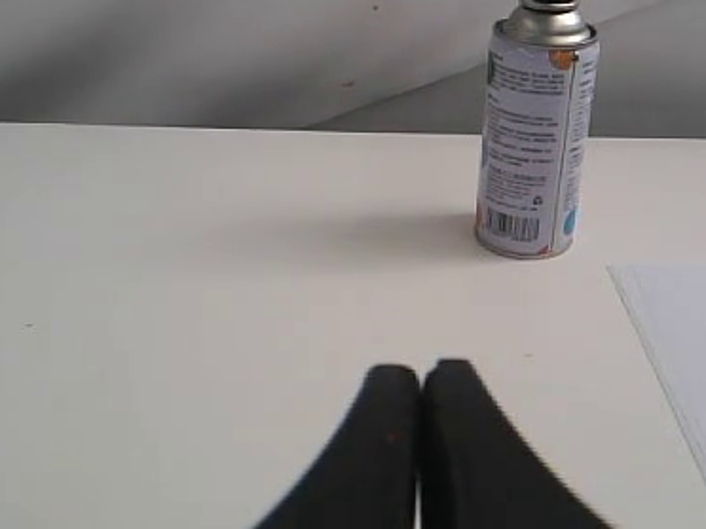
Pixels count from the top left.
[request] does the surface at <342, 382> sit closer to the lens than the surface at <334, 505> does
Reply YES or NO.
[reply] NO
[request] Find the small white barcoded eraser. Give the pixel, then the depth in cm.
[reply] I can't find the small white barcoded eraser in this picture.
[request] depth from camera for the surface at <653, 129>
Tell me briefly.
[reply] Close to 77.3cm.
